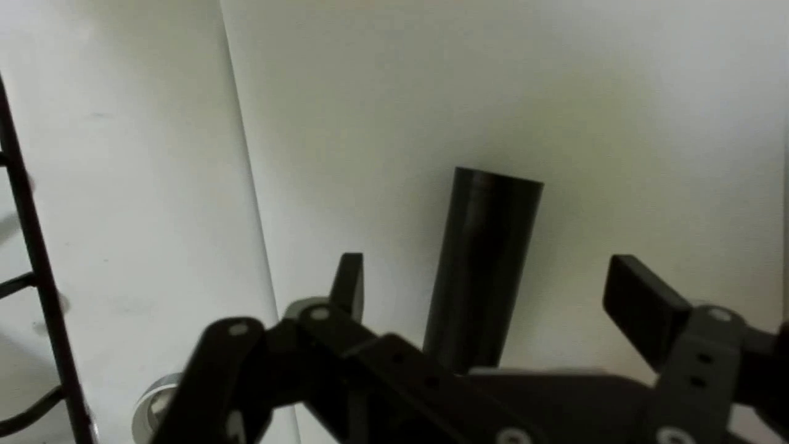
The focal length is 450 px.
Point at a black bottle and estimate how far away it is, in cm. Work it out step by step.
Location: (482, 272)
Edges: (438, 265), (519, 281)
Size in pixels = √((519 − 438)² + (281 − 265)²) = 83 px
Physical size ≈ 3.9 cm
Distance from the camera = focal length × physical size / size in pixels = 450 × 3.9 / 83 = 21.1 cm
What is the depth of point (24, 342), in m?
0.23
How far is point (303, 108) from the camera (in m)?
0.22
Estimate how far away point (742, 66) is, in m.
0.25
